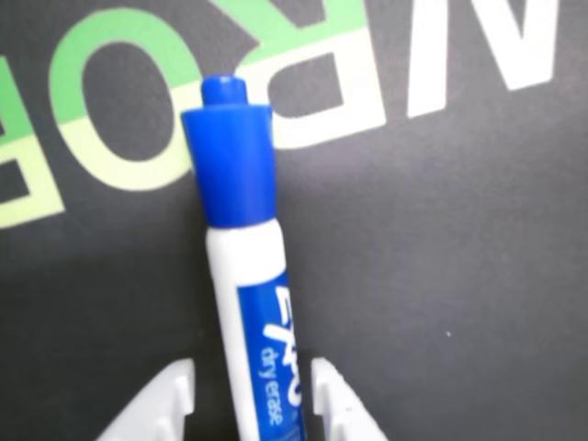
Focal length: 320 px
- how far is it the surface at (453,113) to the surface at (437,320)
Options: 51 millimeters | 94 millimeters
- 51 millimeters
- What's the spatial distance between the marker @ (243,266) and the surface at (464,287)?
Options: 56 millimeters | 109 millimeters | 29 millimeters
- 56 millimeters
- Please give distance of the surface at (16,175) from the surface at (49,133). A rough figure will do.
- 16 millimeters
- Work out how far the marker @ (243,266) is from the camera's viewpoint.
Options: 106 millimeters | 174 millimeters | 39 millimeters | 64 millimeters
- 64 millimeters
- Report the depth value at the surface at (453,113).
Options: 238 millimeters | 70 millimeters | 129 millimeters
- 70 millimeters
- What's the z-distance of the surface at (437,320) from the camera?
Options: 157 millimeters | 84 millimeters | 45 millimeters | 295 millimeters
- 84 millimeters
